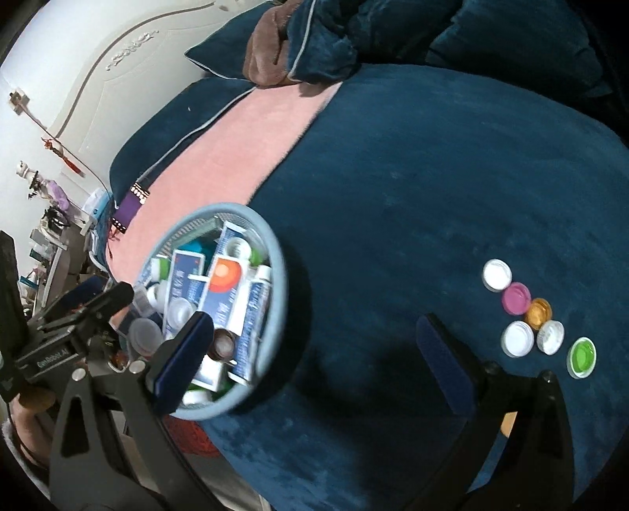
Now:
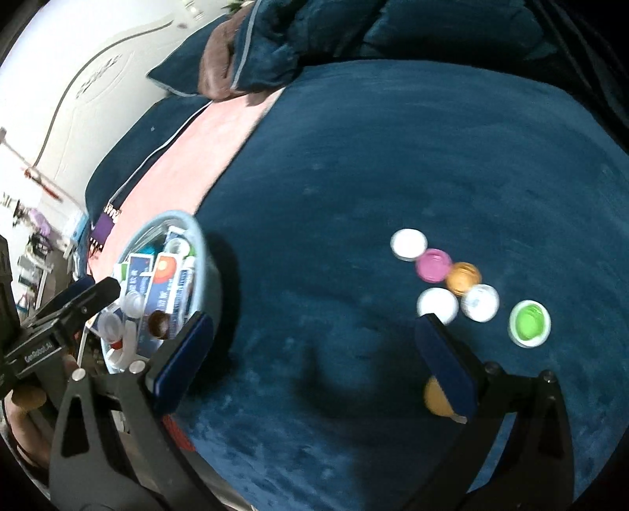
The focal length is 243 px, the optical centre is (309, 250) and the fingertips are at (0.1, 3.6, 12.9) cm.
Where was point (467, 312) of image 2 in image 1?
[540, 346]
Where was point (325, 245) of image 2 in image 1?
[413, 266]
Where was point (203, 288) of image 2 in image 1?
[282, 307]
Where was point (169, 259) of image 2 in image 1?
[231, 264]
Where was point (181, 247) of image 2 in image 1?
[241, 250]
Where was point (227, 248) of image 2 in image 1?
[292, 252]
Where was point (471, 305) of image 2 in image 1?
[544, 339]
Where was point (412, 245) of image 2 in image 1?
[499, 277]
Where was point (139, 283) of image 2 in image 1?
[187, 287]
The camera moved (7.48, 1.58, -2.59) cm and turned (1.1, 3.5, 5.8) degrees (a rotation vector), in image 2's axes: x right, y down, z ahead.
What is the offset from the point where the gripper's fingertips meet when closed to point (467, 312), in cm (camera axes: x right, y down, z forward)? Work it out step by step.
Match in image 1: (540, 346)
Lens distortion: too large to triangulate
Estimated depth ~ 16.2 cm
Right of the camera ~ 12.8 cm
Down from the camera ~ 5.0 cm
Offset = (right, down, depth) - fingertips = (12.8, 5.0, 16.2) - (0.1, 3.6, 12.9) = (12.7, 1.4, 3.3) cm
If I closed now, would that point be between the fingertips? no
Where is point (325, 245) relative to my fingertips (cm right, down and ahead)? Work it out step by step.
Match in image 1: (413, 266)
Lens distortion: too large to triangulate
Estimated depth ~ 26.1 cm
Right of the camera = (x - centre x) * depth / focal length = (325 - 309) * 26.1 / 243 = 1.7 cm
Down from the camera = (y - centre y) * depth / focal length = (245 - 250) * 26.1 / 243 = -0.5 cm
Offset = (right, down, depth) - fingertips = (1.7, -0.5, 26.1) - (0.1, 3.6, 12.9) = (1.6, -4.1, 13.2) cm
If I closed now, would that point be between the fingertips? no
